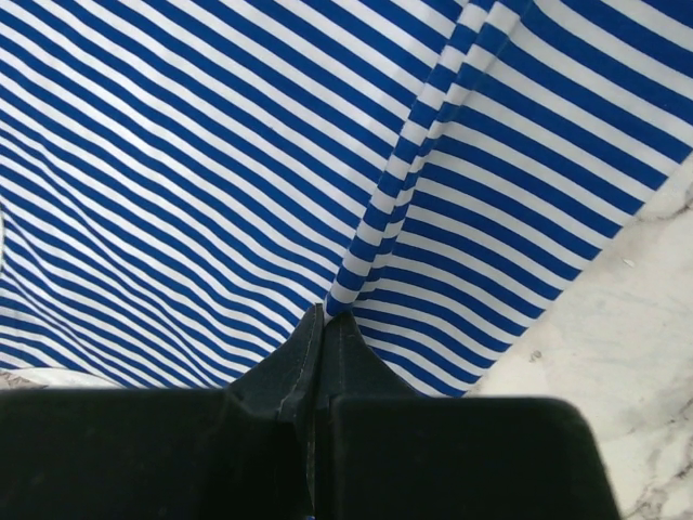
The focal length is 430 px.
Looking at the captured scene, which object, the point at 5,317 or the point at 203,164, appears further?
the point at 5,317

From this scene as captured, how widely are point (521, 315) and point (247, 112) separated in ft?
0.433

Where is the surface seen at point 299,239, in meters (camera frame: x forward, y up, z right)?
(0.176, 0.010, -0.021)

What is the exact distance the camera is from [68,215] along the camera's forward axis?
0.650 ft

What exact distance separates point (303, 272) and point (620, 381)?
0.452 feet

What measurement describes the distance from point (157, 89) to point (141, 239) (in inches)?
2.67

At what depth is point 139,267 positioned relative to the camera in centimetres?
20.2

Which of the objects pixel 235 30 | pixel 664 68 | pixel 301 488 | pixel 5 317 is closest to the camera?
pixel 301 488

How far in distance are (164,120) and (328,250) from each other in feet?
0.276

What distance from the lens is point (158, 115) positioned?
16.8cm

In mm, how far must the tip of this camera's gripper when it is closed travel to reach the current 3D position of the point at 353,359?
55

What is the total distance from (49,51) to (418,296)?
177 mm

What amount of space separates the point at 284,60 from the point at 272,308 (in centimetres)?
10.3

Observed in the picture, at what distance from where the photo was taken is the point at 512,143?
0.141 meters

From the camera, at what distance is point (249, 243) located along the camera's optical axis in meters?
0.183

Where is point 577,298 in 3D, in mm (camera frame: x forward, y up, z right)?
(161, -13, 87)

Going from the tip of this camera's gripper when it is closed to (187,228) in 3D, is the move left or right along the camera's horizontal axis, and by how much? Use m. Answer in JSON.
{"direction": "left", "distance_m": 0.065}

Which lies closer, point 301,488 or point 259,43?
point 301,488

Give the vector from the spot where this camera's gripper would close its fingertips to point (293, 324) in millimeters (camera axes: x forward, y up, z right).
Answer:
(46, -9, -19)

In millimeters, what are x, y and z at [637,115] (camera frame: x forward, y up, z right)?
(131, 47, 90)

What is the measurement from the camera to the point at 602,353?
0.167 metres

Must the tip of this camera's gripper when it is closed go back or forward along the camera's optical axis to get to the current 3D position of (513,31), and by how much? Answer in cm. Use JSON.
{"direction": "back", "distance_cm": 2.1}

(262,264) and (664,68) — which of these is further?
(262,264)

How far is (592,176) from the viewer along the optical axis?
14.1 centimetres

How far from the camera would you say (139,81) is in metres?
0.165

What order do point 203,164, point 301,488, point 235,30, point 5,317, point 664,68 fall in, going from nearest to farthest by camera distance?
point 301,488, point 664,68, point 235,30, point 203,164, point 5,317

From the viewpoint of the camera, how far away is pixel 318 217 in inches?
6.71
